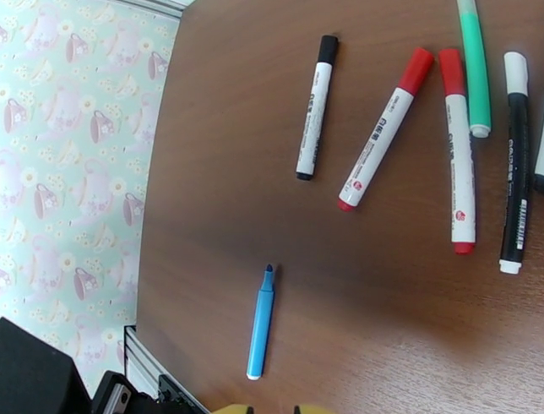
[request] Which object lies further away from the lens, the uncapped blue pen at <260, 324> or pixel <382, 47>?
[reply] My answer is the uncapped blue pen at <260, 324>.
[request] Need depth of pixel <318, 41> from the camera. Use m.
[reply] Maybe 0.340 metres.
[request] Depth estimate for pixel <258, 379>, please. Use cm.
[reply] Roughly 35.1 centimetres from the viewpoint.
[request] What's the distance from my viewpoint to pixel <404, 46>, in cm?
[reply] Maybe 25.9 centimetres.
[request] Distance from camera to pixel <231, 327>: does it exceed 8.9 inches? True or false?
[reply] true
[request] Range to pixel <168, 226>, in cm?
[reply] That's 56.3 centimetres.
